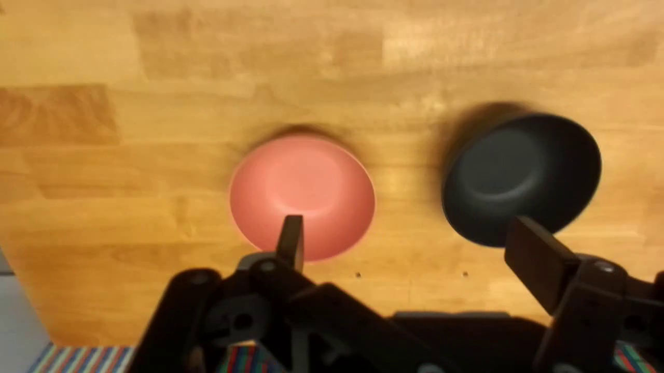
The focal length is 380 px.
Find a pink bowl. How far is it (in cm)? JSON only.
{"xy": [301, 176], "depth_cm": 49.2}
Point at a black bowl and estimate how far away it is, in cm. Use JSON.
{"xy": [524, 171], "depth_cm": 48.0}
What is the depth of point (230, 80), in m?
0.437
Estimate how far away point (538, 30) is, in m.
0.407
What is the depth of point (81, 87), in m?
0.444
